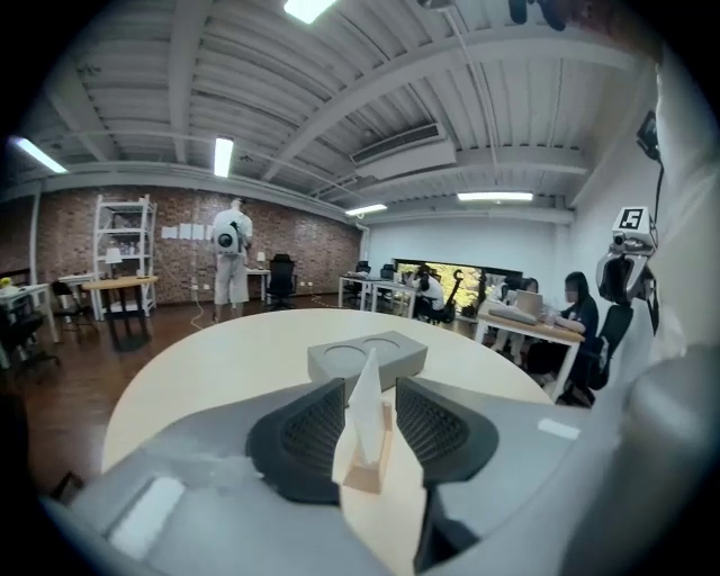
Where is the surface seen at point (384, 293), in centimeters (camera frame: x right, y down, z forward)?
(53.9, 4.5, 457.9)

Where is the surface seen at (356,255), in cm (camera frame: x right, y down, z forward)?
(-26.1, -112.1, 527.7)

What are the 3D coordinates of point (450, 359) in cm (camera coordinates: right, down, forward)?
(24.4, 19.3, 43.4)

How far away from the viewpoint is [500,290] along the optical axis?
2.101 meters

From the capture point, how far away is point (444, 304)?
7.462ft

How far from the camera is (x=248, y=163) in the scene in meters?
2.327

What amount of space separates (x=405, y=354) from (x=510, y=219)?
4078 millimetres

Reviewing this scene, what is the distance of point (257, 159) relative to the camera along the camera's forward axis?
7.366 ft

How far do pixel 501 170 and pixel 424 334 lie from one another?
307.7cm

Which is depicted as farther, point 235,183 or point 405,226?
point 405,226

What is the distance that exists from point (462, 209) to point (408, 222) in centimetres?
152.8

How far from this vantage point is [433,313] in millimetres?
2274

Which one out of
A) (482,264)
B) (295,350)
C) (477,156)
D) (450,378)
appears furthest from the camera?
(482,264)

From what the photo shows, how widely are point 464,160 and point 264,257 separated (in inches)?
152.96

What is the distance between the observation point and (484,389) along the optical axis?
0.296 meters

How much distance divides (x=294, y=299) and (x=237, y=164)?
9.965 feet

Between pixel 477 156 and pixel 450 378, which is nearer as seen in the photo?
pixel 450 378

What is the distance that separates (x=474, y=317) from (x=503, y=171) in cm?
288.5

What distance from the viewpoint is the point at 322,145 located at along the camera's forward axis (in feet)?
6.929

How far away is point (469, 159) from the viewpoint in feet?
5.705

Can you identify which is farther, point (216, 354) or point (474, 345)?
point (474, 345)

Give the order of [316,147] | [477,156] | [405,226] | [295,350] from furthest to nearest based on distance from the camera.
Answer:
[405,226] > [316,147] > [477,156] > [295,350]

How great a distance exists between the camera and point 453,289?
7.090 ft
